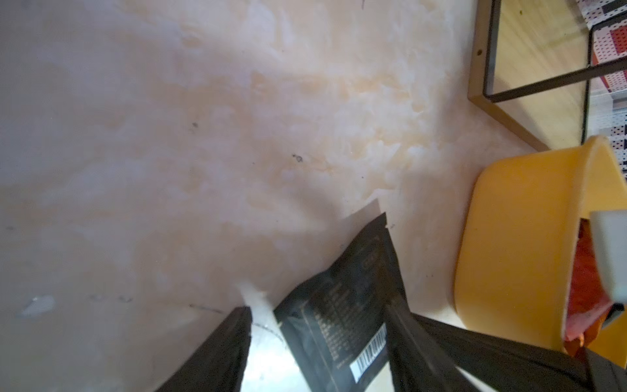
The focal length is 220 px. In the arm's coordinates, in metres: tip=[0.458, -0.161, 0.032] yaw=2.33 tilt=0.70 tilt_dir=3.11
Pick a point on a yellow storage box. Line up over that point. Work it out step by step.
Yellow storage box: pixel (509, 237)
Going straight down, the gripper lands at: (302, 305)
Offset right in the picture ≈ 0.137 m
Offset up in the picture ≈ 0.022 m
Picture right, in the arm's axes = (cos(yaw), sin(yaw)) = (cos(2.33), sin(2.33)) = (-0.688, 0.725)
Picture up, in the arm's axes = (-sin(yaw), cos(yaw)) = (-0.725, -0.688)
Move = offset right * picture right + offset up * picture up = 0.137 * (-0.688, 0.725) + 0.022 * (-0.725, -0.688) = (-0.110, 0.084) m
Target = tip + move = (0.458, -0.161) + (-0.110, 0.084) = (0.348, -0.077) m
Length of the move = sqrt((-0.110)^2 + 0.084^2) = 0.138 m
Already lined up (within 0.02 m)? 0.138 >= 0.02, so no
